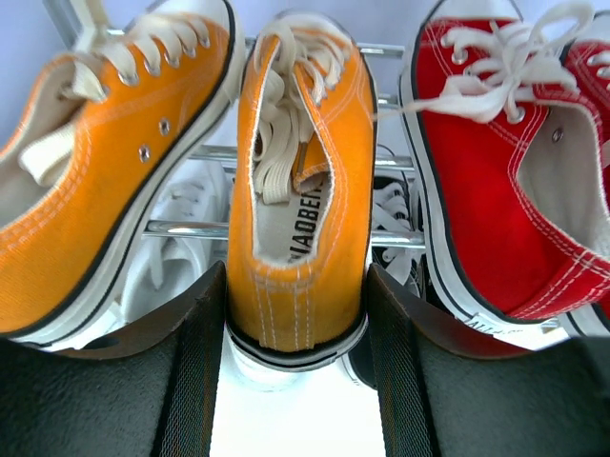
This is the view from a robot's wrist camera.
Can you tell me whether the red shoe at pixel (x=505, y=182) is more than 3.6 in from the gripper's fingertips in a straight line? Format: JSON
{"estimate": true}
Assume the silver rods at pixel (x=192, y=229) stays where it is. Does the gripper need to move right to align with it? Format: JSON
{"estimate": false}
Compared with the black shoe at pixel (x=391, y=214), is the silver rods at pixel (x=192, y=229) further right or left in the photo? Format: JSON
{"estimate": "left"}
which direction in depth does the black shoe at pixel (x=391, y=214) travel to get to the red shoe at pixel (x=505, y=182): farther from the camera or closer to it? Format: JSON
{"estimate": "closer"}
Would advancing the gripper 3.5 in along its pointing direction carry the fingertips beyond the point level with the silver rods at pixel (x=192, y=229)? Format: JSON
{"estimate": true}
